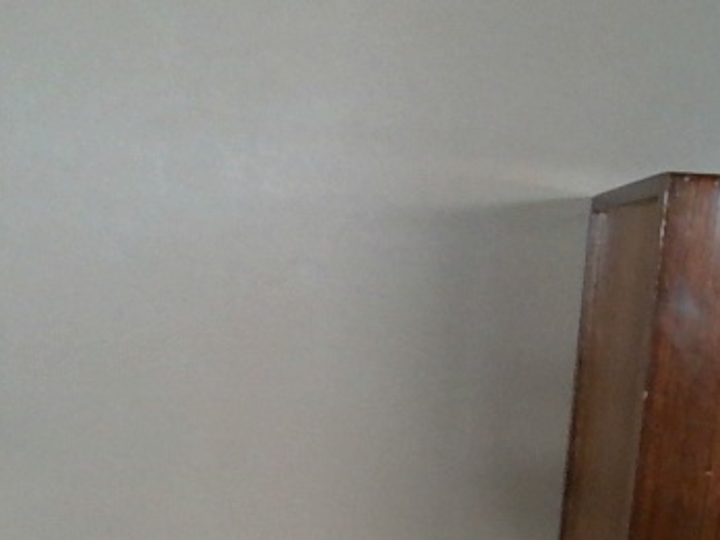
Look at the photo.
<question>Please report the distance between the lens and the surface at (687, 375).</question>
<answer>Approx. 40.2 centimeters</answer>
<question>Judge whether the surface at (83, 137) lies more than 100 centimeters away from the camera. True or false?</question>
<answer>False</answer>
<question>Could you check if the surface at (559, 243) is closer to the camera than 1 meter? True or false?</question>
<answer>True</answer>
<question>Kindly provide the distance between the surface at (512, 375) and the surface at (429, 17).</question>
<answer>Approx. 28.0 centimeters</answer>
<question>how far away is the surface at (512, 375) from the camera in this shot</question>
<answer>Approx. 62.1 centimeters</answer>
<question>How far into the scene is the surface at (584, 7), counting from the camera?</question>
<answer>Approx. 61.0 centimeters</answer>
